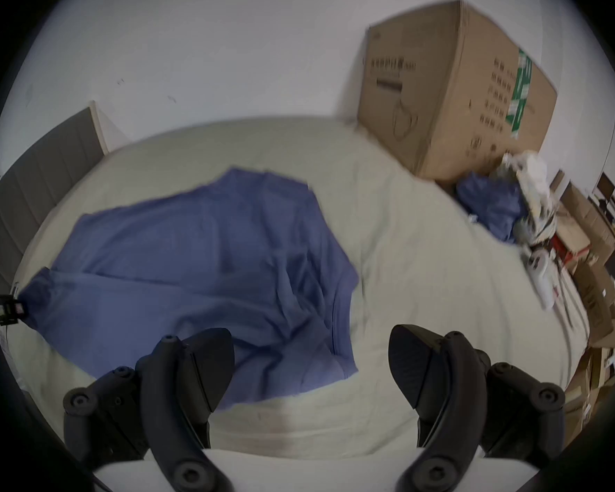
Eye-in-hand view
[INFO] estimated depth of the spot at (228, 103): 28.6 in
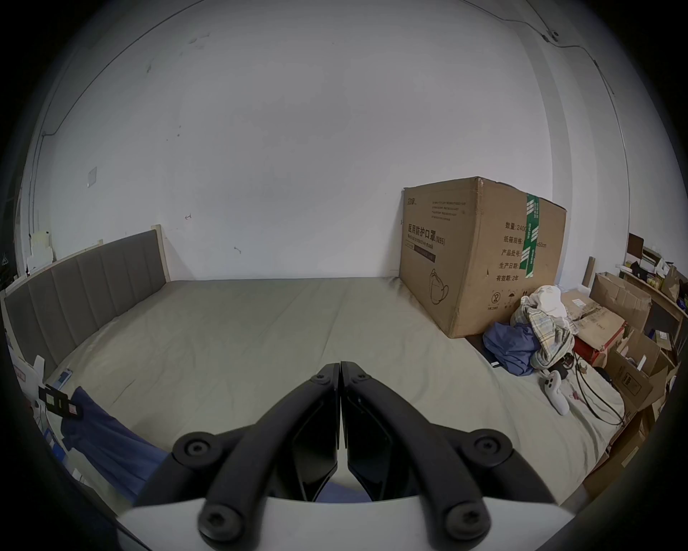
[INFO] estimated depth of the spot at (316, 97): 31.7 in
